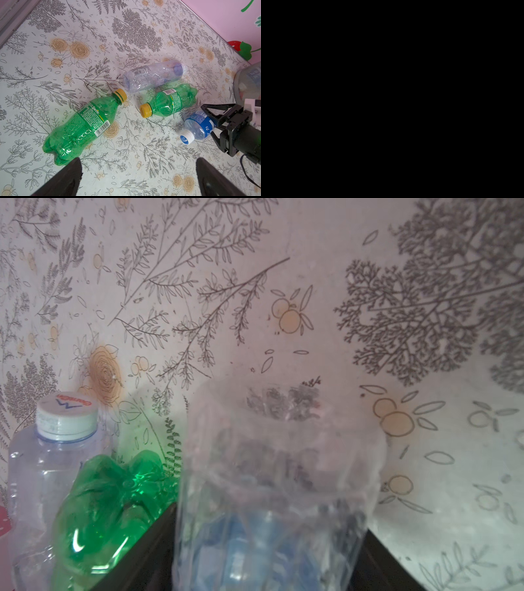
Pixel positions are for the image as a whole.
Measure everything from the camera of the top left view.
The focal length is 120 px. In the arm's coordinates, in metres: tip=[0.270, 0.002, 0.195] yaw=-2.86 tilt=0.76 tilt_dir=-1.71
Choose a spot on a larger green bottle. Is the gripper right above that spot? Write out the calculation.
Larger green bottle: at (84, 126)
Spot straight below the gripper: (108, 139)
Offset right in the image ≈ -0.049 m
Offset up in the image ≈ 0.028 m
Image right, in the arm's axes = (cos(yaw), sin(yaw)) = (cos(-2.86), sin(-2.86)) = (-0.961, -0.278)
Image up, in the arm's axes = (-sin(yaw), cos(yaw)) = (0.278, -0.961)
Move = offset right × image right + offset up × image up = -0.049 × (-0.961, -0.278) + 0.028 × (0.278, -0.961) = (0.055, -0.013) m
Target = tip + move = (0.270, 0.002) + (0.055, -0.013) = (0.325, -0.011) m
Distance to move = √(0.055² + (-0.013)²) = 0.057 m
Lined up (within 0.02 m)? 0.057 ≥ 0.02, so no
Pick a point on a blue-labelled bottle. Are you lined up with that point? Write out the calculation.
Blue-labelled bottle: at (197, 125)
Spot straight below the gripper: (108, 139)
Offset right in the image ≈ 0.209 m
Offset up in the image ≈ 0.028 m
Image right, in the arm's axes = (cos(yaw), sin(yaw)) = (cos(-2.86), sin(-2.86)) = (-0.961, -0.278)
Image up, in the arm's axes = (-sin(yaw), cos(yaw)) = (0.278, -0.961)
Move = offset right × image right + offset up × image up = 0.209 × (-0.961, -0.278) + 0.028 × (0.278, -0.961) = (-0.193, -0.085) m
Target = tip + move = (0.270, 0.002) + (-0.193, -0.085) = (0.077, -0.083) m
Distance to move = √((-0.193)² + (-0.085)²) = 0.211 m
Lined up (within 0.02 m)? 0.211 ≥ 0.02, so no
